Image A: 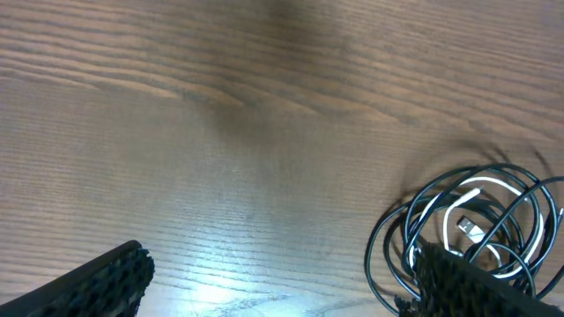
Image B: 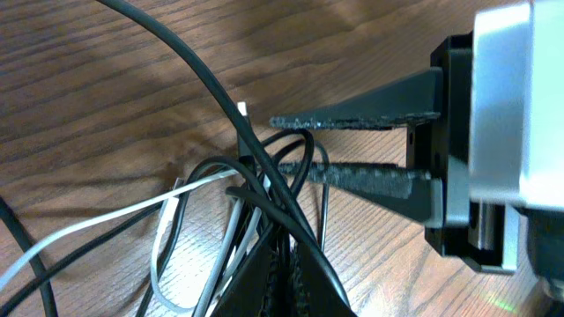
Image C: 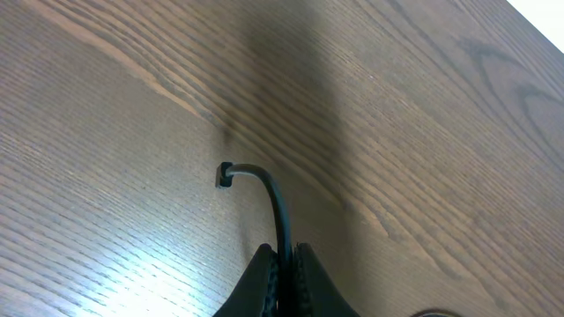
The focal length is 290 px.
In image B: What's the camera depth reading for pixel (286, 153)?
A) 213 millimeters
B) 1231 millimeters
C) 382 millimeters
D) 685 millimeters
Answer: A) 213 millimeters
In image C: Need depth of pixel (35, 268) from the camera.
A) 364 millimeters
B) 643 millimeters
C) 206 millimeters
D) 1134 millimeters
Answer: C) 206 millimeters
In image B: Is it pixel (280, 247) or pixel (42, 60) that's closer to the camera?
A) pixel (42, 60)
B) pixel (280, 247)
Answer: B) pixel (280, 247)
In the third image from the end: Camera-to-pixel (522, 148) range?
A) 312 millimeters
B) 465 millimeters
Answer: A) 312 millimeters
